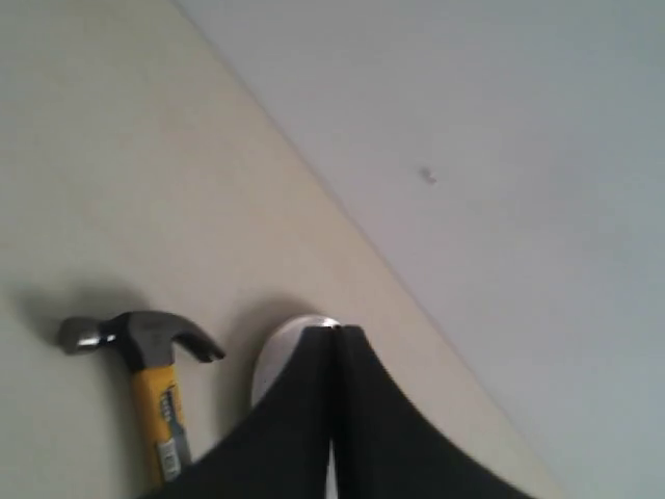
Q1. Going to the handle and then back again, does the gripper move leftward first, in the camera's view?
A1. Yes.

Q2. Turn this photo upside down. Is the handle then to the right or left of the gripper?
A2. Right.

